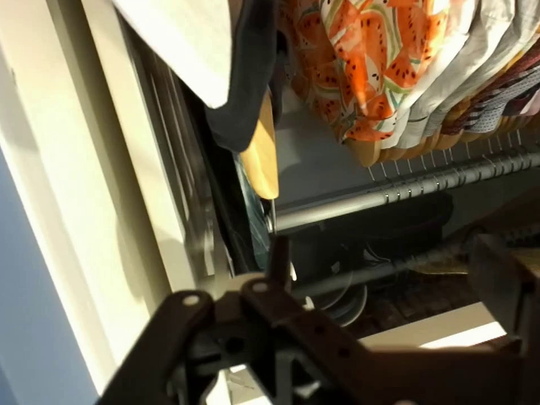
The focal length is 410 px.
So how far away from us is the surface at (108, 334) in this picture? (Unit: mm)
about 212mm
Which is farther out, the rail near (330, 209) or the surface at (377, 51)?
the rail near (330, 209)
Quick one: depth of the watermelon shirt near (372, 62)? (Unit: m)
about 0.506m
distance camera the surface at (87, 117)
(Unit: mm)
about 260mm
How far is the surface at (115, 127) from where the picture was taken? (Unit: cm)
about 30.7cm
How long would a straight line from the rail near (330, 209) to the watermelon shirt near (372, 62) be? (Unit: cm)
about 22.8cm
